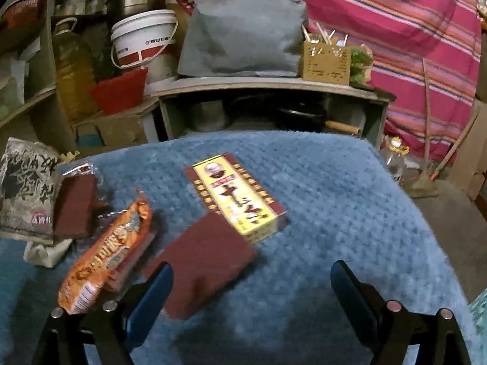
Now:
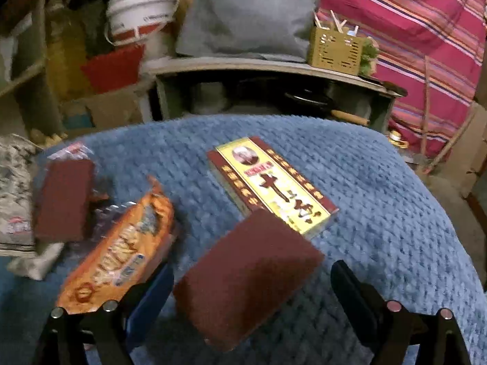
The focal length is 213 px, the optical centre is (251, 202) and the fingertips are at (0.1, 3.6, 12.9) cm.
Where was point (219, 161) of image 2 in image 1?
[193, 176]
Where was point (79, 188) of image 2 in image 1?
[86, 197]
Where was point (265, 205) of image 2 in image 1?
[220, 210]
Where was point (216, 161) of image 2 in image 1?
[191, 175]
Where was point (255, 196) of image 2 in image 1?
[214, 203]
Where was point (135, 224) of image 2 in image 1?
[125, 225]
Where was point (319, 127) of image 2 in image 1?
[294, 140]
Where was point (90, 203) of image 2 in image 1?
[93, 209]
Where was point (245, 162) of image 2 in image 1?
[213, 175]
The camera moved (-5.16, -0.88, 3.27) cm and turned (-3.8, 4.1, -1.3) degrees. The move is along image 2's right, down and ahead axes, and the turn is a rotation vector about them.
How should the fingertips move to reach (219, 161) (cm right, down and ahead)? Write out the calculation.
In image 1: (193, 176)
Lens distortion: small
Corrected for the turn = (193, 176) rotated by (3.8, -4.1, 1.3) degrees = (176, 159)
Disparity in x = 176 − 219 = -43 px
Pixels from centre = 176 − 251 = -75 px
Depth = (focal length × move right − pixels from centre × move ahead) ÷ disparity = (213 × (-5.16) − (-75) × 3.27) ÷ (-43) = (-1099.08 − (-245.25)) ÷ (-43) = -853.83 ÷ (-43) = 19.9 cm
Right of the camera = (x − centre x) × depth ÷ focal length = (219 − 251) × 19.9 ÷ 213 = -3.0 cm
Down from the camera = (y − centre y) × depth ÷ focal length = (161 − 202) × 19.9 ÷ 213 = -3.8 cm
From the fingertips = (right, down, depth) − fingertips = (-3.0, -3.8, 19.9) − (0.1, 3.6, 12.9) = (-3.1, -7.4, 7.0) cm
Is that point where the fingertips would close? no
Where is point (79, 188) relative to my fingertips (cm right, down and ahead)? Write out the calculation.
In image 1: (86, 197)
Lens distortion: too large to triangulate
Depth ≈ 14.5 cm
Right of the camera ≈ -15.5 cm
Down from the camera ≈ -1.3 cm
From the fingertips = (right, down, depth) − fingertips = (-15.5, -1.3, 14.5) − (0.1, 3.6, 12.9) = (-15.6, -4.9, 1.6) cm
Is that point where the fingertips would close? no
